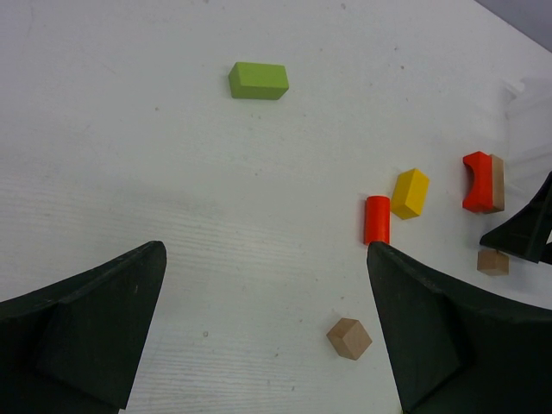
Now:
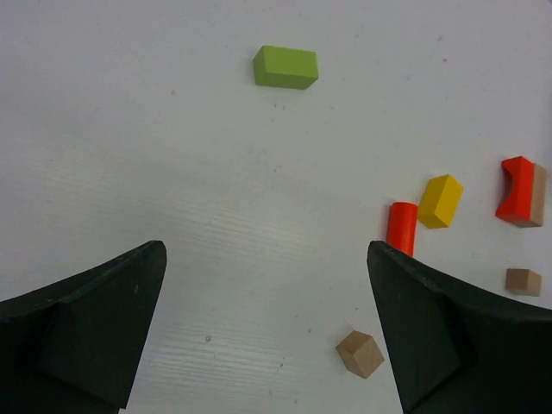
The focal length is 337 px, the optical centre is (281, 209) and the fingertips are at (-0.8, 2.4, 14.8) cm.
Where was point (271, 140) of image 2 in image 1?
[250, 147]
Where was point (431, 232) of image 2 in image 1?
[404, 222]
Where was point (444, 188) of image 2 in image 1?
[412, 181]
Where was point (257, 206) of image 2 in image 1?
[242, 208]
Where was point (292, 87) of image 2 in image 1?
[266, 98]
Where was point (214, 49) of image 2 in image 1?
[191, 68]
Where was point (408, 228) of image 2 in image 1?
[383, 219]
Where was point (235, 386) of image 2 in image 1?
[233, 378]
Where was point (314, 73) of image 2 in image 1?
[285, 84]
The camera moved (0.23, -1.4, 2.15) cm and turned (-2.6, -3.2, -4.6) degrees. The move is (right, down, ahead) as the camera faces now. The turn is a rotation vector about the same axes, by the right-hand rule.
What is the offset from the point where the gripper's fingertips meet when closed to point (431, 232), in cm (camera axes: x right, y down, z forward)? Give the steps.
Match in image 1: (404, 222)
Lens distortion: small, but the parallax is too slight for a reliable depth
Estimated depth ≈ 35.1 cm
Right of the camera = (x − centre x) × depth ÷ focal length = (431 − 281) × 35.1 ÷ 337 = 15.6 cm
Down from the camera = (y − centre y) × depth ÷ focal length = (232 − 209) × 35.1 ÷ 337 = 2.4 cm
Offset = (right, down, depth) − fingertips = (15.6, 2.4, 35.1) − (-0.8, 2.4, 14.8) = (16.4, 0.0, 20.3) cm
Between the fingers? no
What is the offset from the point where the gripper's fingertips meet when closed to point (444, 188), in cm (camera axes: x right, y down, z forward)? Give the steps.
Match in image 1: (412, 181)
Lens distortion: small
Corrected for the turn = (412, 181) rotated by (2.6, 3.2, 4.6) degrees = (437, 176)
Disparity in y = 176 − 188 = -12 px
Pixels from centre = 176 − 209 = -33 px
Depth = (focal length × move down − pixels from centre × move ahead) ÷ disparity = (337 × (-1.4) − (-33) × 2.15) ÷ (-12) = (-471.8 − (-70.95)) ÷ (-12) = -400.85 ÷ (-12) = 33.4 cm
Right of the camera = (x − centre x) × depth ÷ focal length = (444 − 281) × 33.4 ÷ 337 = 16.2 cm
Down from the camera = (y − centre y) × depth ÷ focal length = (188 − 209) × 33.4 ÷ 337 = -2.1 cm
Offset = (right, down, depth) − fingertips = (16.2, -2.1, 33.4) − (-0.8, 2.4, 14.8) = (17.0, -4.5, 18.6) cm
Between the fingers? no
